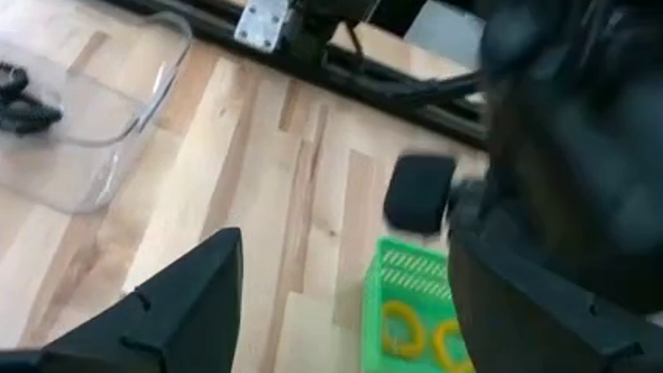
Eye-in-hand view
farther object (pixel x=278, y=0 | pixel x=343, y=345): pixel x=278, y=0
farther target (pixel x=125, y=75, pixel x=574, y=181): pixel x=125, y=75
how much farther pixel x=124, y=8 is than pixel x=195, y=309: 19.4in
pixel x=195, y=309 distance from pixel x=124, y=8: 23.1in
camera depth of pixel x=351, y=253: 19.6in
